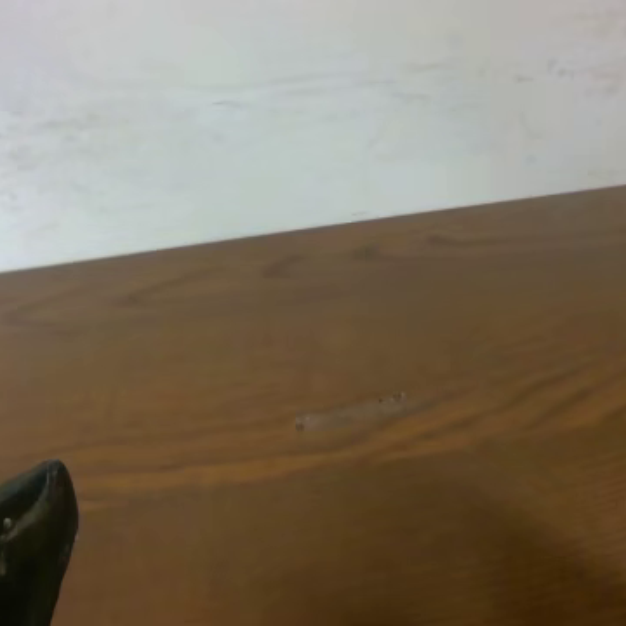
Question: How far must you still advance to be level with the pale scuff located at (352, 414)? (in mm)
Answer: 228

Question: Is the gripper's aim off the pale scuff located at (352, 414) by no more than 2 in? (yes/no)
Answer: No

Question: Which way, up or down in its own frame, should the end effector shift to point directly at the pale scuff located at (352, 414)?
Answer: down

